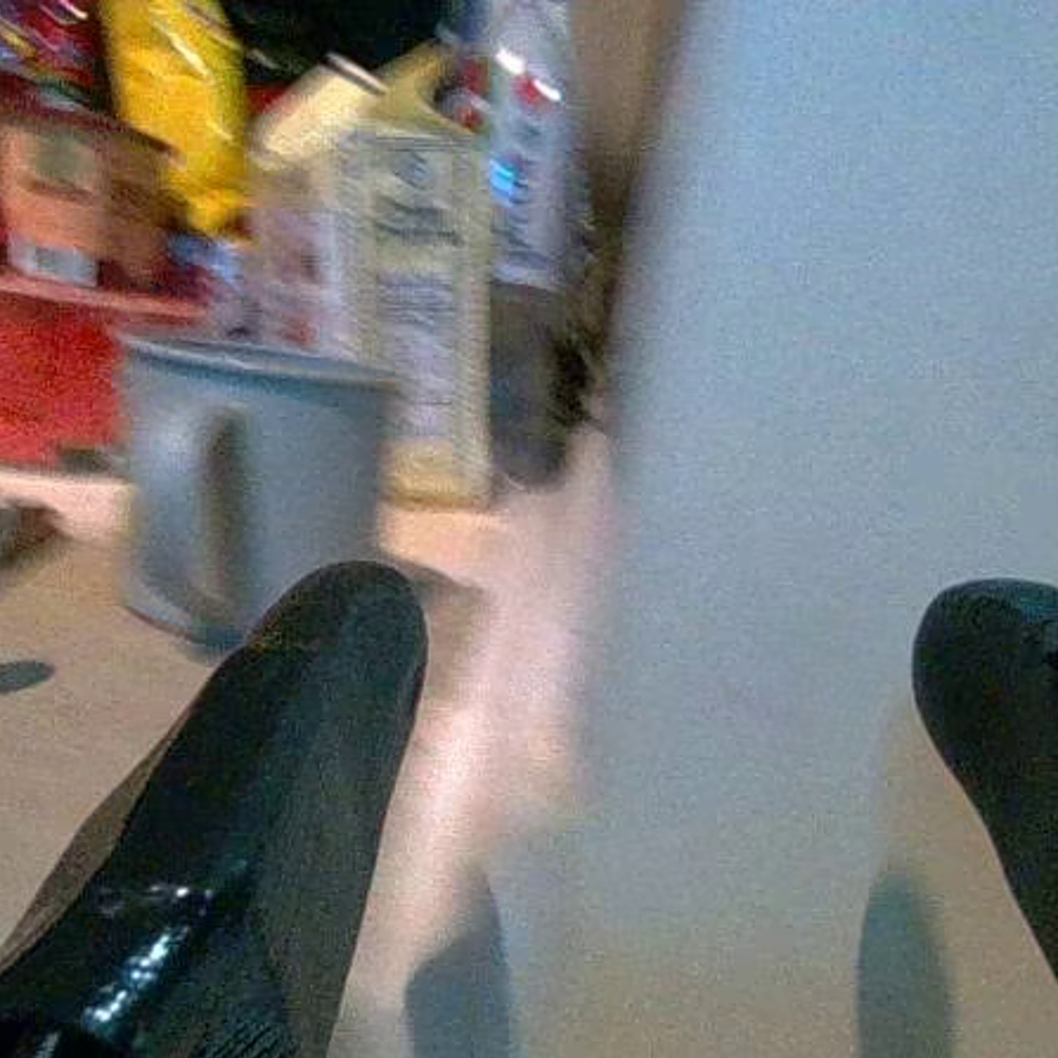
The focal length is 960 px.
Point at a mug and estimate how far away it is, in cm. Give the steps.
Pixel: (254, 439)
Endpoints: (134, 484), (375, 506)
Size in pixels = sqrt((375 - 134)^2 + (506 - 484)^2) = 242 px
Physical size: about 6.4 cm
Depth = focal length * physical size / size in pixels = 960 * 6.4 / 242 = 25.4 cm
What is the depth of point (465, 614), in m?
0.318
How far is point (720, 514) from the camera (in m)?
0.124
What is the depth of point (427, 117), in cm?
43.3
